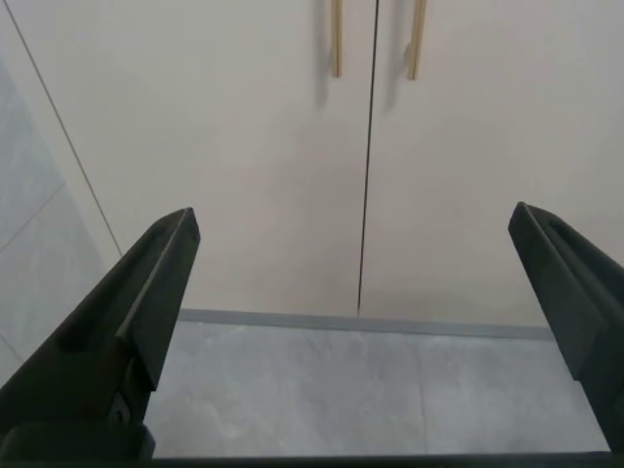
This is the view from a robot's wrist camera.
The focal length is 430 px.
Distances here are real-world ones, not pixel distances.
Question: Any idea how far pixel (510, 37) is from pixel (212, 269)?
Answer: Close to 510 mm.

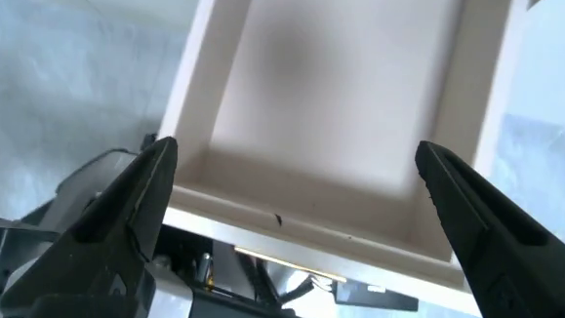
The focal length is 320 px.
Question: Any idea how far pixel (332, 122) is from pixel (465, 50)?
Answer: Close to 198 mm.

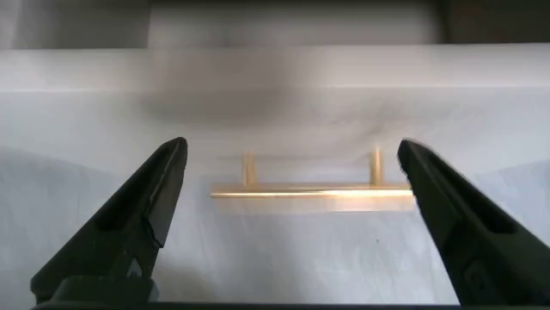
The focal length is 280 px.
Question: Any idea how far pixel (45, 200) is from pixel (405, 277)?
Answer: Close to 796 mm.

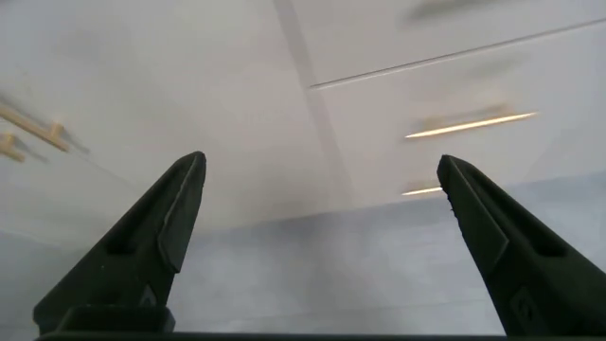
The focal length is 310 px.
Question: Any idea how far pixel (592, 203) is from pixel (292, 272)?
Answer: Close to 719 mm.

